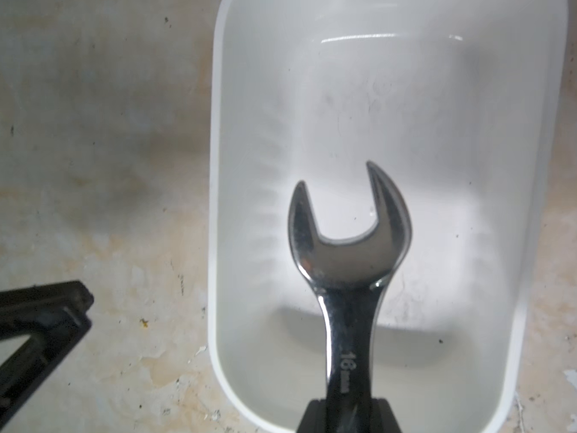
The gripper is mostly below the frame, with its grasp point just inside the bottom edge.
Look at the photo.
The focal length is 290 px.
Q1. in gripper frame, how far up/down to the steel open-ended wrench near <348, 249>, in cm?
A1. up by 5 centimetres

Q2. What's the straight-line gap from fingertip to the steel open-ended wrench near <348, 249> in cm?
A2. 5 centimetres

